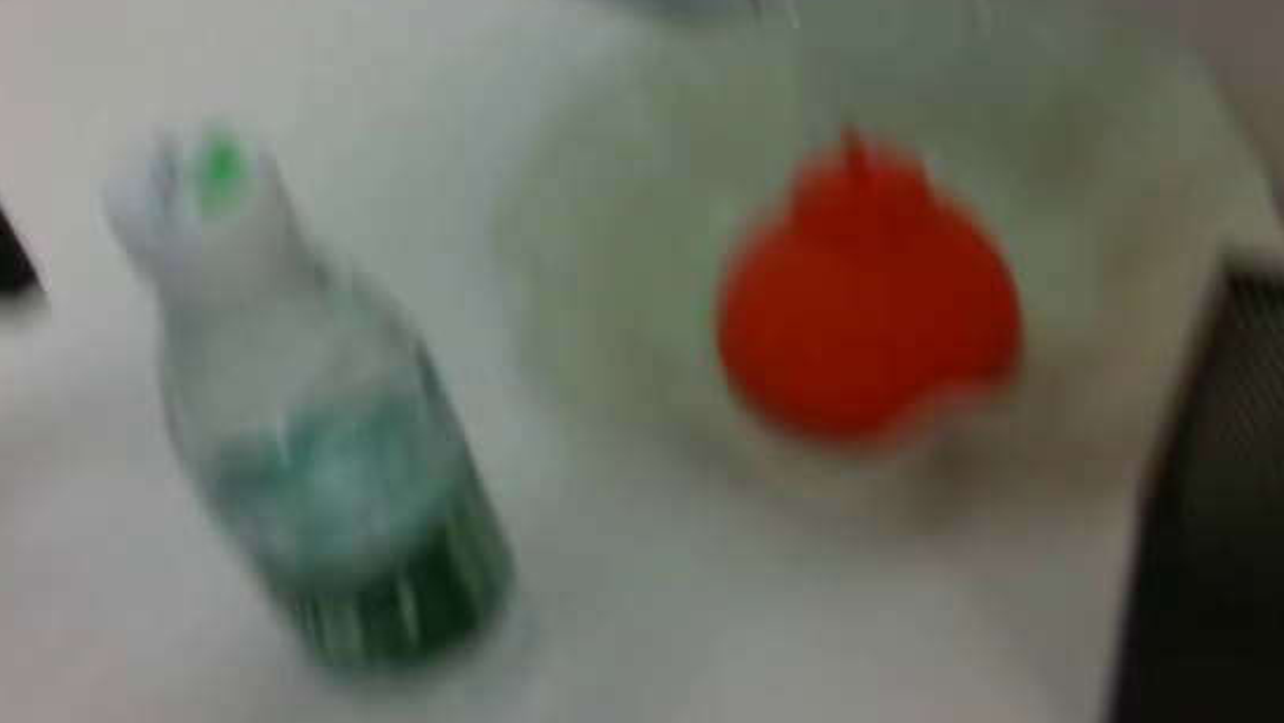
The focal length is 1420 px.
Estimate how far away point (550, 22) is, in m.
0.650
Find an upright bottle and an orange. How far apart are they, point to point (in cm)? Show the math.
Upright bottle: at (322, 458), depth ≈ 30.5 cm
Orange: at (864, 313), depth ≈ 38.6 cm
Offset across the image ≈ 13.5 cm
Depth offset = 38.6 - 30.5 = 8.1 cm
Distance = √(offset across the image² + depth offset²) = √(13.5² + 8.1²) = 15.7 cm
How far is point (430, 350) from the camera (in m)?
0.495
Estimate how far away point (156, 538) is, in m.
0.451
